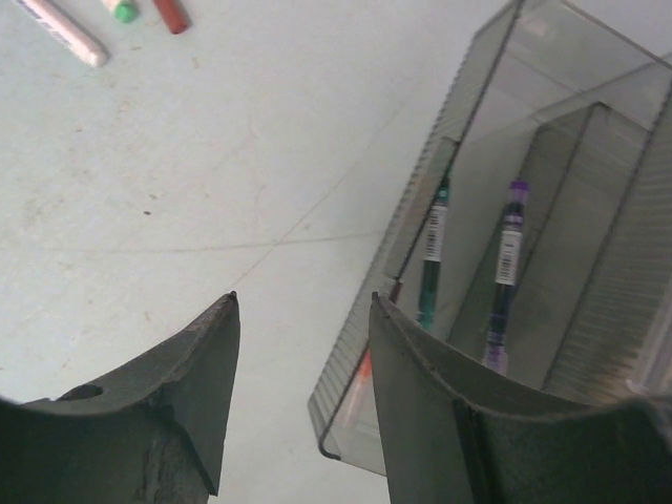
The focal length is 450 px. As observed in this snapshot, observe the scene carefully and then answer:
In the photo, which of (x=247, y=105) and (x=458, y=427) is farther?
(x=247, y=105)

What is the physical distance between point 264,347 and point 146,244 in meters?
0.101

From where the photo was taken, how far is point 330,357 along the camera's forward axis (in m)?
0.290

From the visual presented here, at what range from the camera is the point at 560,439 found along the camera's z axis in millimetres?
45

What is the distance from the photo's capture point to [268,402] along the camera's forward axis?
0.988 feet

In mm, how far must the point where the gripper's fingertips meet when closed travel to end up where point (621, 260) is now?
152

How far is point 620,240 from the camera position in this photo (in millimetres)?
217

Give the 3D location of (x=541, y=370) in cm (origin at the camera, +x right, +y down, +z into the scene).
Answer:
(10.1, 5.8, 22.8)

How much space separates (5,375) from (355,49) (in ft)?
1.006

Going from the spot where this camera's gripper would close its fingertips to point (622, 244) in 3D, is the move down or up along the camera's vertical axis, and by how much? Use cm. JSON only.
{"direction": "up", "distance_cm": 2.1}

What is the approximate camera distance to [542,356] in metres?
0.232

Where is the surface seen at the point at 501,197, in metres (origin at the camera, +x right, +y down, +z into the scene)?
(0.118, -0.039, 0.332)

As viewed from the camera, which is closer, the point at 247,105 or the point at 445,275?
the point at 247,105

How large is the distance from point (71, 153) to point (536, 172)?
29.9 centimetres

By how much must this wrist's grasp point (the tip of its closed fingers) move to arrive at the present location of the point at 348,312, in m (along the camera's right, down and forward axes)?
(0.019, 0.024, 0.161)

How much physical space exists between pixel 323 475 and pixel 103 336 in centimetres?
17.4

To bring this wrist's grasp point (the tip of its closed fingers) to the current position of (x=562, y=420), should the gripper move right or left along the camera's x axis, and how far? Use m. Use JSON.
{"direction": "right", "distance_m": 0.032}

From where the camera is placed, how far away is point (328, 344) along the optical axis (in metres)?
0.308

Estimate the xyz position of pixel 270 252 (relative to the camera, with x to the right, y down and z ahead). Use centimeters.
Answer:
(-4.4, 0.0, 29.8)

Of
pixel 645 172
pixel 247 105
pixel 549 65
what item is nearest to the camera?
pixel 645 172

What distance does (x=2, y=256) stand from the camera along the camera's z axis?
26.3 cm

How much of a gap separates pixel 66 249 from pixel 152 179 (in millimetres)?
69

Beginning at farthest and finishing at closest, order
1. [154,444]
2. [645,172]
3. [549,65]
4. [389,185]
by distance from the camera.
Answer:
[389,185] > [549,65] > [645,172] > [154,444]

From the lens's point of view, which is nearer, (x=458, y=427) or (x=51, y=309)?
(x=458, y=427)

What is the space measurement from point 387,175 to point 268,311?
12.2 cm

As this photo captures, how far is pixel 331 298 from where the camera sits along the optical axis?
1.009 feet

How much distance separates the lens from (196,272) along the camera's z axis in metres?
0.288
